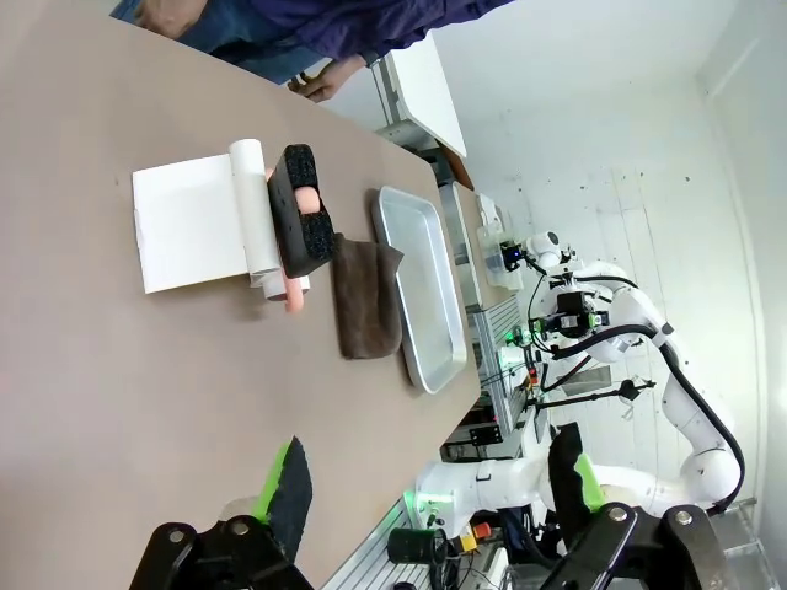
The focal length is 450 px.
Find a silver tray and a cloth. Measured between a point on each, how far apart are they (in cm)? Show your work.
Silver tray: pixel (406, 218), depth: about 84.5 cm
Cloth: pixel (364, 264), depth: about 62.2 cm
Gap in the image plane: about 12.7 cm
Depth gap = 84.5 - 62.2 = 22.3 cm
Total distance = sqrt(gap in the image plane^2 + depth gap^2) = sqrt(12.7^2 + 22.3^2) = 25.7 cm
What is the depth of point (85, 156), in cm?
27.3
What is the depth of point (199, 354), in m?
0.35
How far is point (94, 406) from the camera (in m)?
0.25
